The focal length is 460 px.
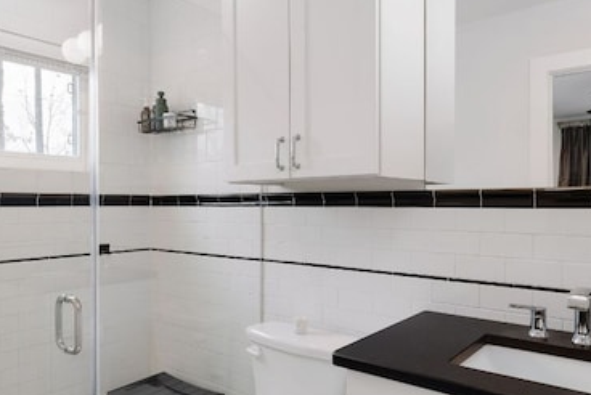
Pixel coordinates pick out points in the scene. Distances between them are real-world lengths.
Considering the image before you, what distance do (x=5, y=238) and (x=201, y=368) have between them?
1011mm

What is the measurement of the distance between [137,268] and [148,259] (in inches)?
2.7

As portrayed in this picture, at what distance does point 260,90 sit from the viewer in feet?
5.38

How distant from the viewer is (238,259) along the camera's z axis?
214cm

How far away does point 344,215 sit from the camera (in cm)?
181

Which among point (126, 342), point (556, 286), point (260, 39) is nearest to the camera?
point (556, 286)

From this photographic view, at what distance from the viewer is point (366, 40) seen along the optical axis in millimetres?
1367

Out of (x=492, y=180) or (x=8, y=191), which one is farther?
(x=8, y=191)

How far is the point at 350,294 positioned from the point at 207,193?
2.87ft

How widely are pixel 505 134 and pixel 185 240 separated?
1476 millimetres

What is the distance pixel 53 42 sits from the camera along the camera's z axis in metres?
2.01

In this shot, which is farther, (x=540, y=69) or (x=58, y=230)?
(x=58, y=230)

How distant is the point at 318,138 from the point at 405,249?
52cm

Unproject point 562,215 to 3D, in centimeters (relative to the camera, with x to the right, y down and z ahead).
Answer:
(78, 6, 133)

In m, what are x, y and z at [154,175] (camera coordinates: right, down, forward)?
(-0.64, -0.10, 2.12)

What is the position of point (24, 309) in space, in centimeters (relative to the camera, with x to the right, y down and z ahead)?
(-113, 47, 192)

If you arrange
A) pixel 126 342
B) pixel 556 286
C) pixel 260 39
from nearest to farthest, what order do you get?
pixel 556 286 → pixel 260 39 → pixel 126 342

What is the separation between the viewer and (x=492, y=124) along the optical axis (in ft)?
4.78

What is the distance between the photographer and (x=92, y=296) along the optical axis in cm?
191

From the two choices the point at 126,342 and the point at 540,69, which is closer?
the point at 540,69

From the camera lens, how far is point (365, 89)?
4.50 ft

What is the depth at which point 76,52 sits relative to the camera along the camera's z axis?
1.98 meters

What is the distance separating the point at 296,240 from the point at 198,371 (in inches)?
31.3
